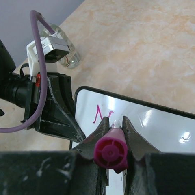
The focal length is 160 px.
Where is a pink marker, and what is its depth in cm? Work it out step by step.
Pixel: (110, 151)
Opposite edges: (94, 147), (127, 147)
Apparent size = 127 - 94 = 33 px
Actual size ~ 1.5 cm
Distance = focal length * actual size / apparent size = 160 * 1.5 / 33 = 7.3 cm
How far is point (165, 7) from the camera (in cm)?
50.6
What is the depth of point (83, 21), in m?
0.60
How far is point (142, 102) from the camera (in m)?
0.21
